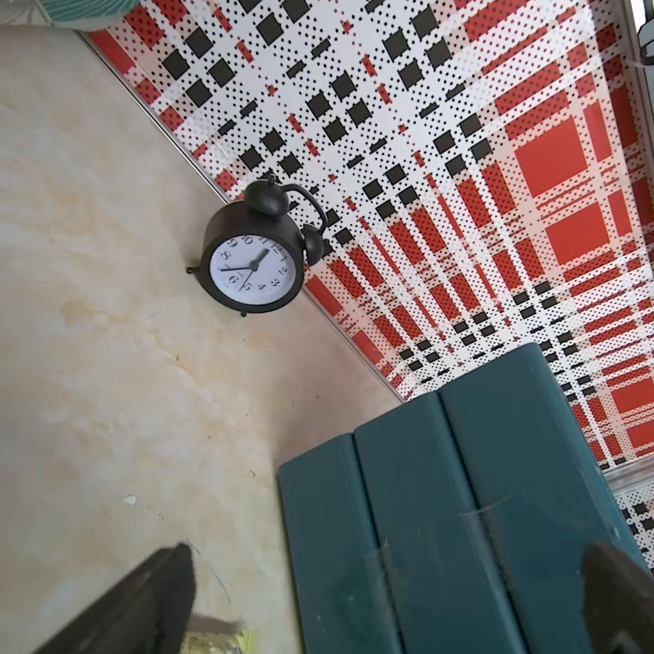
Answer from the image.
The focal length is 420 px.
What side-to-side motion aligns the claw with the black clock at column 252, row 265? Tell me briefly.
Roughly 11.2 cm to the left.
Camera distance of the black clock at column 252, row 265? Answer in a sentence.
It's roughly 36.0 cm from the lens.
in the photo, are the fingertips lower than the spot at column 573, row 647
No.
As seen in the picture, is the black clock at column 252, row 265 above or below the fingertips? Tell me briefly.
The black clock at column 252, row 265 appears above the fingertips in the picture.
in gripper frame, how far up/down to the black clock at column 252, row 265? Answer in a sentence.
The gripper should go 2.8 cm down.
